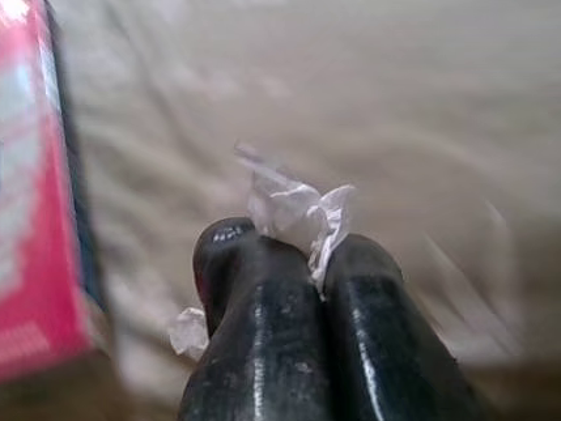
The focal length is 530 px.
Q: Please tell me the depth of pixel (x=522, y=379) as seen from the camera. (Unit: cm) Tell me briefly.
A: About 17.6 cm.
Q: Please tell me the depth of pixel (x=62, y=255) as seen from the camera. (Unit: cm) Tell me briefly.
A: About 18.0 cm.
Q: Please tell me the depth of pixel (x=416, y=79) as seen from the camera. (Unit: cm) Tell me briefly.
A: About 23.9 cm.
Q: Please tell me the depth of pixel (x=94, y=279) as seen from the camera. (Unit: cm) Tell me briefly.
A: About 17.8 cm.
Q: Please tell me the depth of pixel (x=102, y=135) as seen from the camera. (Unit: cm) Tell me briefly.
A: About 22.5 cm.
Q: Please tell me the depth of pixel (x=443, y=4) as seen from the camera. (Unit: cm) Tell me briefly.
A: About 27.4 cm.
